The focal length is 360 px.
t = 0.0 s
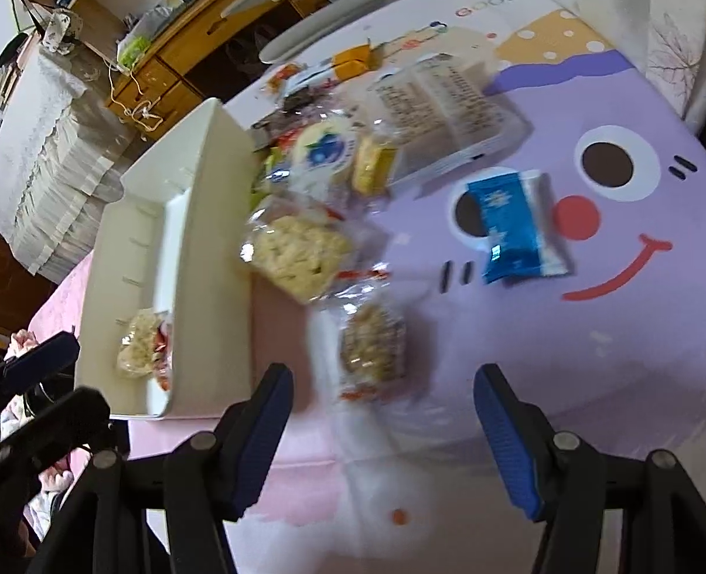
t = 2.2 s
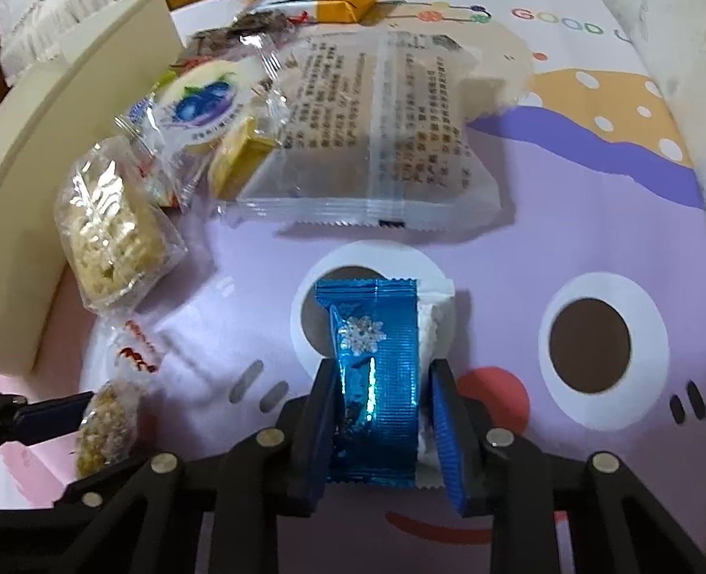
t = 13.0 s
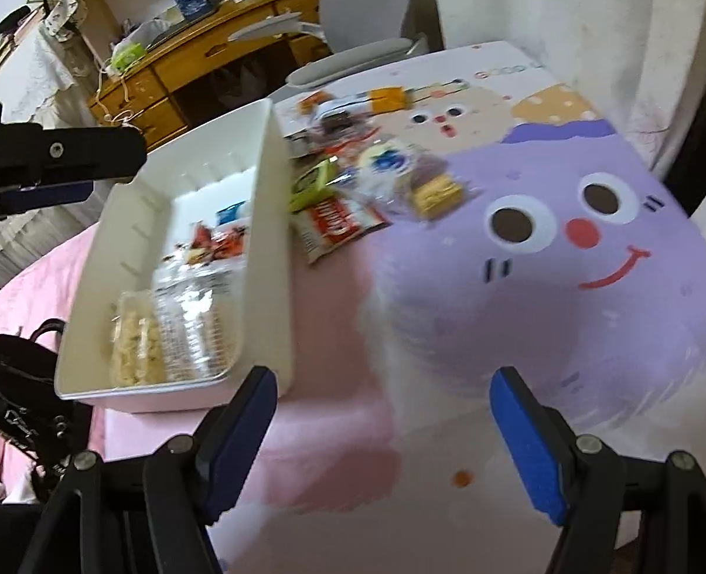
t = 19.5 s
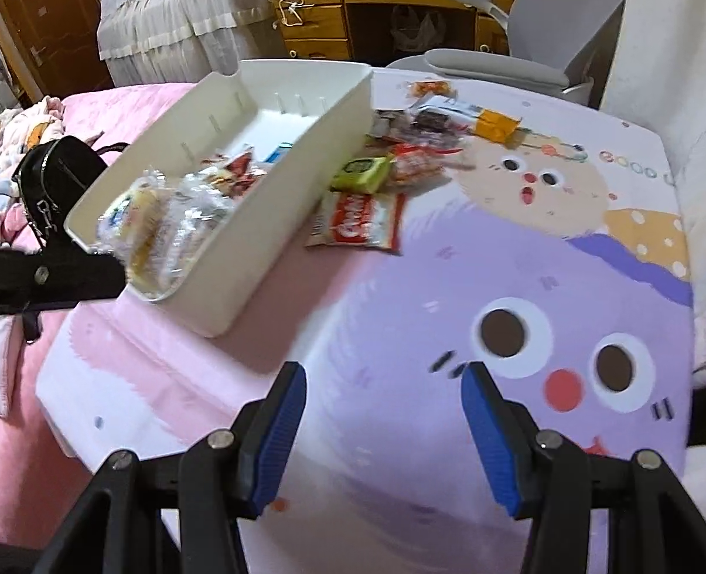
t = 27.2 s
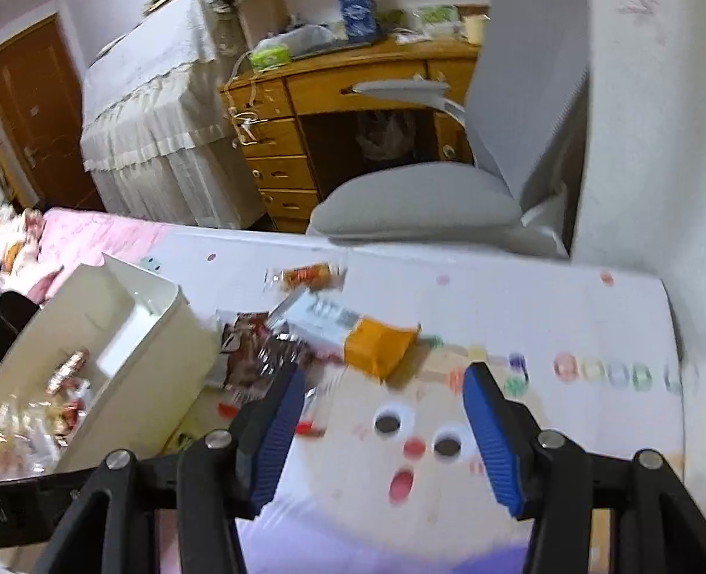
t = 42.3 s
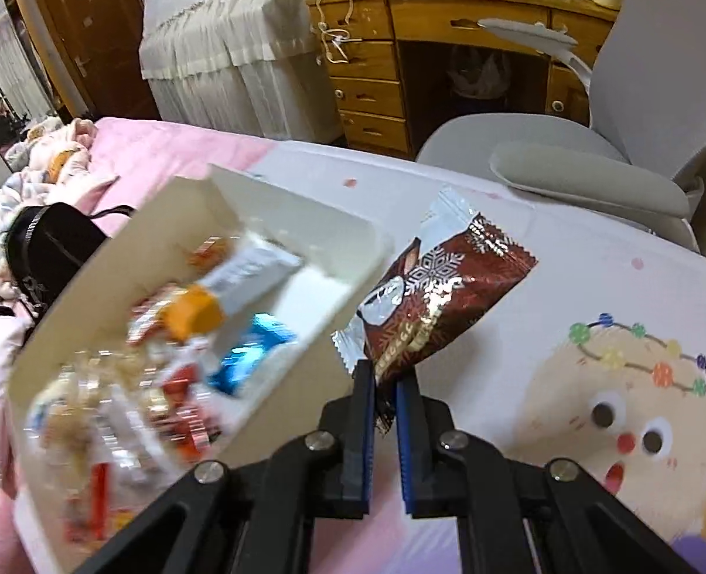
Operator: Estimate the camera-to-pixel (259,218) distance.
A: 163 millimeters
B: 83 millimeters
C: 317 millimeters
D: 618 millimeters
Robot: C
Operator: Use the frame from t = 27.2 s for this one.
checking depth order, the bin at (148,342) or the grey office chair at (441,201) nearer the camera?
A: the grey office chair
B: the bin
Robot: B
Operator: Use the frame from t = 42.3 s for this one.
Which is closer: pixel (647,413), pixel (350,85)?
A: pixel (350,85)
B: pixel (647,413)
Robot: B
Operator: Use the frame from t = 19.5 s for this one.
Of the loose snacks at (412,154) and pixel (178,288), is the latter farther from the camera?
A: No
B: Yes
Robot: A
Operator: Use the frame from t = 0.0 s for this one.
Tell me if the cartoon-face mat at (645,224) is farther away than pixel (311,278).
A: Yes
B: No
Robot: B
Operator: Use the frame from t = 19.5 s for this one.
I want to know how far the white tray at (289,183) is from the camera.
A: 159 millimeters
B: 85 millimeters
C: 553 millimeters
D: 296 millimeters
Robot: D
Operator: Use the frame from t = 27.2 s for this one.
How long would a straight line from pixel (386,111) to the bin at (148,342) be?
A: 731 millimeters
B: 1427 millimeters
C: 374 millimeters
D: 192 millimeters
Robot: B
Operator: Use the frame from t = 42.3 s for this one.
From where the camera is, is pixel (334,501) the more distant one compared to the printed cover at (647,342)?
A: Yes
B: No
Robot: B
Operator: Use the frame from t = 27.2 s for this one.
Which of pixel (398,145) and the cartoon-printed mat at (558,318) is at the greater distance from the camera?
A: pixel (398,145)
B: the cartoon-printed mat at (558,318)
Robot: A
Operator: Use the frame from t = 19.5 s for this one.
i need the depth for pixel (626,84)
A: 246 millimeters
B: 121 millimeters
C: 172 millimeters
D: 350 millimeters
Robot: D
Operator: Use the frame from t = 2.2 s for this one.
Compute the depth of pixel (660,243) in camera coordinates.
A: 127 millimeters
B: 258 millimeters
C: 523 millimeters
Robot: A
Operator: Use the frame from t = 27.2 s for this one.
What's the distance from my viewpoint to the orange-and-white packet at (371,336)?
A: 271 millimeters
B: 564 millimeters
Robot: A
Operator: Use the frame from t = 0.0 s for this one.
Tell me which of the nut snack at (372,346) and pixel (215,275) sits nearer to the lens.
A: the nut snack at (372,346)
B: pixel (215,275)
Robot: A
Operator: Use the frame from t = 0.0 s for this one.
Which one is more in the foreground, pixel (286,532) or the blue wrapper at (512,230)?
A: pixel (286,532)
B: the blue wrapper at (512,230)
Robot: B
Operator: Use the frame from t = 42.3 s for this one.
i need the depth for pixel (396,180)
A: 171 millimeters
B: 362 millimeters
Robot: B
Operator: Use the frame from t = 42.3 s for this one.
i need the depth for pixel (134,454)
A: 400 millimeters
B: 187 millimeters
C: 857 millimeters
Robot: B
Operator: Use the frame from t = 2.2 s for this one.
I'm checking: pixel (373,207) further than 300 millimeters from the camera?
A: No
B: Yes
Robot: A
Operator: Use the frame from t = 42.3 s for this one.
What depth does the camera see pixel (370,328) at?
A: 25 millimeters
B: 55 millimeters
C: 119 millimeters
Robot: C
